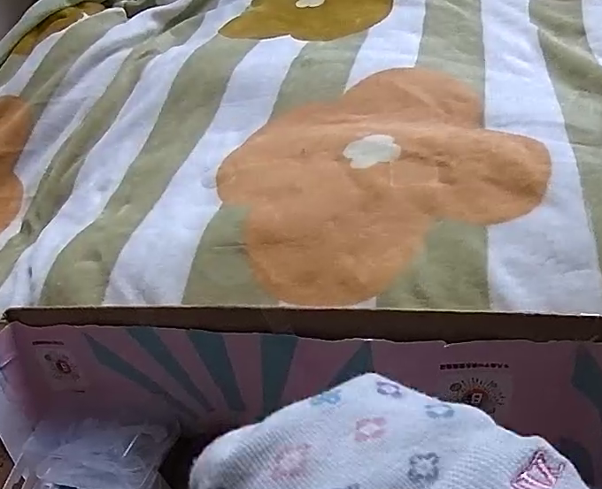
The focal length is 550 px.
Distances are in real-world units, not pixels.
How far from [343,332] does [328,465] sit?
0.11m

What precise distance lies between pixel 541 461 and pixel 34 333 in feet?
0.87

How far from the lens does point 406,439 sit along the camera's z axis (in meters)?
0.10

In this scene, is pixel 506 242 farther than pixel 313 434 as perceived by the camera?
Yes

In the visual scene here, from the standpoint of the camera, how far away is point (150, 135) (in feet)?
1.86

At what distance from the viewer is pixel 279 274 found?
0.37 m

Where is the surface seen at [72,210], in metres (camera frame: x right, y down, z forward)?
(-0.229, -0.041, 0.511)

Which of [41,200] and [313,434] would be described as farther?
[41,200]

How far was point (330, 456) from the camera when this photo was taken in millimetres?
100

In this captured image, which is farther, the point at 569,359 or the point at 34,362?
the point at 34,362

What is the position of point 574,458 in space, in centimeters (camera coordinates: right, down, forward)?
(11.9, 9.1, 20.1)

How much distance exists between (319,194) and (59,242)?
241 mm

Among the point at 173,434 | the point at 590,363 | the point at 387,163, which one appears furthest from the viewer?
the point at 387,163

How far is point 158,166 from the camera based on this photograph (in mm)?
522

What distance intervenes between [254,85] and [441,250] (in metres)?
0.33

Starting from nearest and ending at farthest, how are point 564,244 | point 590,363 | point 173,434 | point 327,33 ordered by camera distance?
point 590,363 → point 173,434 → point 564,244 → point 327,33

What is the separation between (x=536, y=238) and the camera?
31.8cm

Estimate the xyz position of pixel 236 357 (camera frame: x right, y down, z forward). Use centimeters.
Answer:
(-2.8, 4.8, 22.9)

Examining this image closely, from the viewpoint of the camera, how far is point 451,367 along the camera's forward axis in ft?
0.64

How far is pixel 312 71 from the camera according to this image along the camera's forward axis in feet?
1.85

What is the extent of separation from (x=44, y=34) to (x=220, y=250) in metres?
0.59

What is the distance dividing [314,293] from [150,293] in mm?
122

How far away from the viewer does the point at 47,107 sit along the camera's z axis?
24.59 inches
